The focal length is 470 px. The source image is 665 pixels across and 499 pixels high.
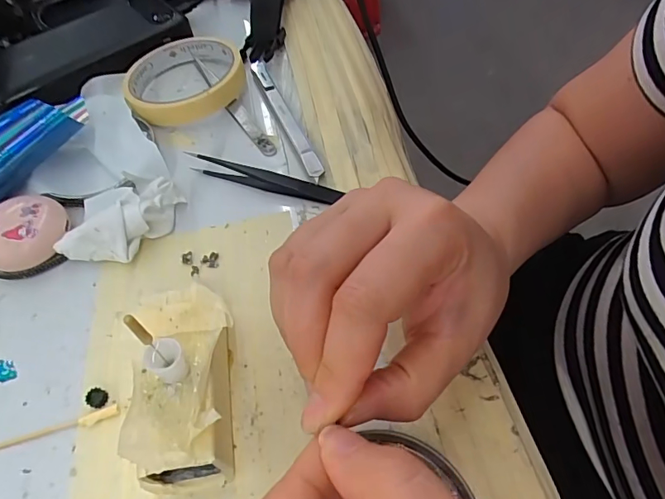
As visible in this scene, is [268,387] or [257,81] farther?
[257,81]

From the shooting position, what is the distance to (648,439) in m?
0.26

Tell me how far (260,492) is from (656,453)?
220 mm

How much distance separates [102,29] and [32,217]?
0.644 feet

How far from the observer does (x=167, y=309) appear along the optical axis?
0.691 ft

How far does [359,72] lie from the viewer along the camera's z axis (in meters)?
0.35

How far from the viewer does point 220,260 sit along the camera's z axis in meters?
0.27

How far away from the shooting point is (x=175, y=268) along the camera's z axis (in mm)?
263

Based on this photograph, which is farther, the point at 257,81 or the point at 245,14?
the point at 245,14

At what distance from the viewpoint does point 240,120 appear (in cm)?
33.4

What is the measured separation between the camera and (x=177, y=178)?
0.30m

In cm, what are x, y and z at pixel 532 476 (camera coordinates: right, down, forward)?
(8.4, 9.5, 19.5)

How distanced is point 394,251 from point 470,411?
0.10 m

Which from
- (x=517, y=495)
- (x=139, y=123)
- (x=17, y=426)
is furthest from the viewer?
(x=139, y=123)

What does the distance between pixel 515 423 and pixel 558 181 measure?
0.15 m

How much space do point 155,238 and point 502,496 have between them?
0.22 meters

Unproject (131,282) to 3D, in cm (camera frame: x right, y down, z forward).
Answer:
(-11.2, 1.9, 26.0)

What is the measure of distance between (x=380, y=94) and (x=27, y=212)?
0.799 ft

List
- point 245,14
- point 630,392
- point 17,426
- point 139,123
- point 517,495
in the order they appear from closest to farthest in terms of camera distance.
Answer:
point 517,495, point 17,426, point 630,392, point 139,123, point 245,14

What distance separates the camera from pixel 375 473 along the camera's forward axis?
0.12 meters

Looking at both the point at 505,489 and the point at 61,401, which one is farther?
the point at 61,401

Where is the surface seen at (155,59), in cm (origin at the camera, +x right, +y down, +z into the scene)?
(-14.0, -15.0, 36.7)

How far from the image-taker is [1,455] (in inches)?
8.31
